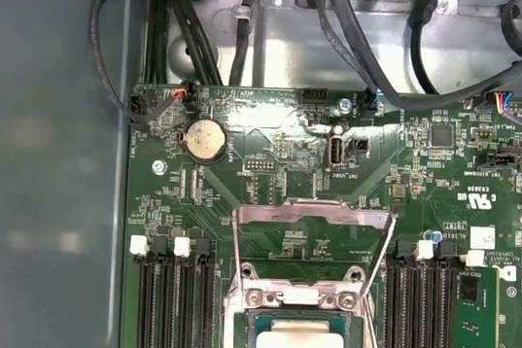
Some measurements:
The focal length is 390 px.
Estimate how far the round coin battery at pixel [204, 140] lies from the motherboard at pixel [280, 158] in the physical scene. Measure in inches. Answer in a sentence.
The distance separating the motherboard at pixel [280, 158] and the round coin battery at pixel [204, 140] is roughly 1.5 in.

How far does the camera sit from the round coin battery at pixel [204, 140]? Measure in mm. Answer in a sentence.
The estimated depth of the round coin battery at pixel [204, 140] from the camera is 193 mm.

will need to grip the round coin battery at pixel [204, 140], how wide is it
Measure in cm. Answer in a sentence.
A grasp on the round coin battery at pixel [204, 140] requires a jaw opening of about 2.4 cm.

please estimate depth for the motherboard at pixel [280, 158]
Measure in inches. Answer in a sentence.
The distance between the lens and the motherboard at pixel [280, 158] is 7.8 in.

